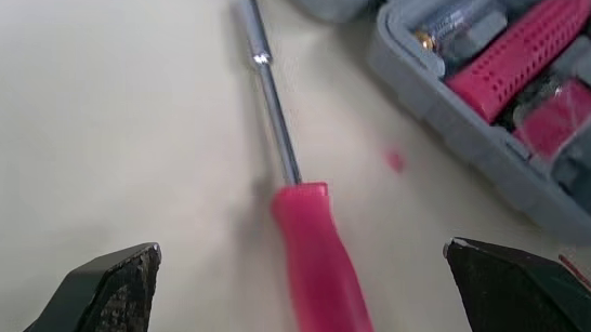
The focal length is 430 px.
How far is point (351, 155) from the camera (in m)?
0.148
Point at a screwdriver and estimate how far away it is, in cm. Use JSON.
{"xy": [515, 58], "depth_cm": 15.5}
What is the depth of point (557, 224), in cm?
14.1
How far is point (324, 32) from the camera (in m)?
0.166
